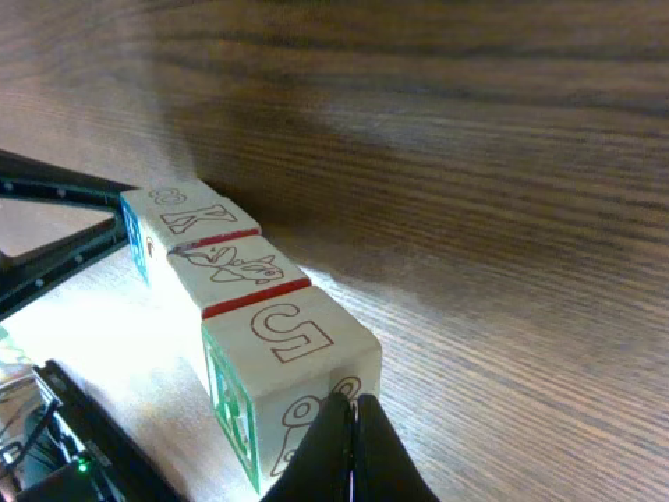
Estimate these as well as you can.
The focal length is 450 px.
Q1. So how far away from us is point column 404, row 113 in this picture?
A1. 4.4 in.

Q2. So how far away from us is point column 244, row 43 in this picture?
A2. 5.6 in.

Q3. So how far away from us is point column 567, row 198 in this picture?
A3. 3.6 in.

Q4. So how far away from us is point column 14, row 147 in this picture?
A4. 14.2 in.

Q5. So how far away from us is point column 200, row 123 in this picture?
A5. 6.8 in.

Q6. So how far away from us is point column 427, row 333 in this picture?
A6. 5.1 in.

